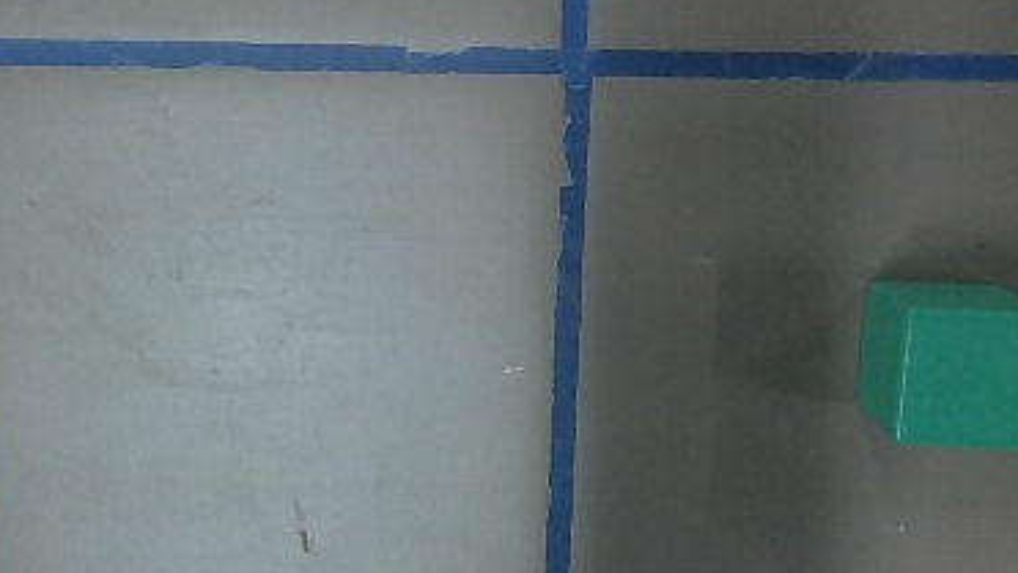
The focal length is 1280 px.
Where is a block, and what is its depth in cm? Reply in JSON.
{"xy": [953, 355], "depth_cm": 43.2}
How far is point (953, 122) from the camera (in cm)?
46.7
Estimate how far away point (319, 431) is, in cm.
50.9
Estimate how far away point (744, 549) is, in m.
0.51
